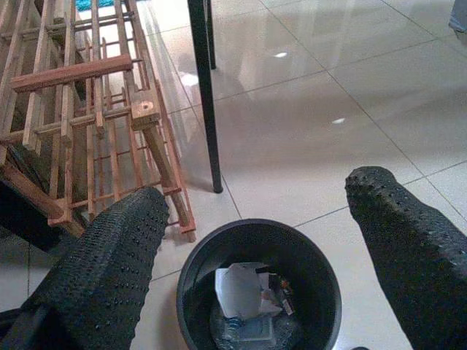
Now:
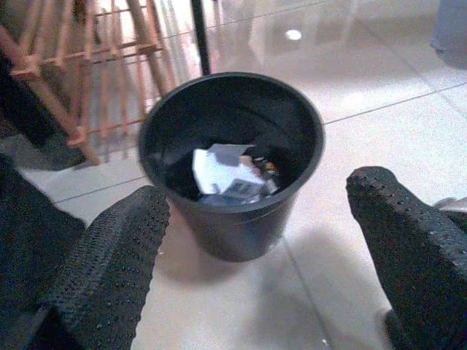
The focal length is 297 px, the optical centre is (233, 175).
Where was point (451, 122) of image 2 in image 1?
hidden
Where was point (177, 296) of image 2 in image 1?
out of view
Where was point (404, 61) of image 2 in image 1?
[393, 143]
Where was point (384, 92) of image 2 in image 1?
hidden
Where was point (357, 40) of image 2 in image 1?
[351, 120]
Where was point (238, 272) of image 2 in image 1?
out of view
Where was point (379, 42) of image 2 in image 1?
[370, 122]
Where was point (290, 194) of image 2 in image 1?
out of view
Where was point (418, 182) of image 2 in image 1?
hidden
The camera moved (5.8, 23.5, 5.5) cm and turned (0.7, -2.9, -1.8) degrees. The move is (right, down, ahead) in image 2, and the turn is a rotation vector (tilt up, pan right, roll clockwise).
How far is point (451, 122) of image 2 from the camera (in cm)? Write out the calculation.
Match in image 1: hidden, so can't triangulate
Estimated depth ≈ 66.6 cm
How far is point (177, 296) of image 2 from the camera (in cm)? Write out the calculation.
Match in image 1: out of view, so can't triangulate
Estimated depth ≈ 49.6 cm
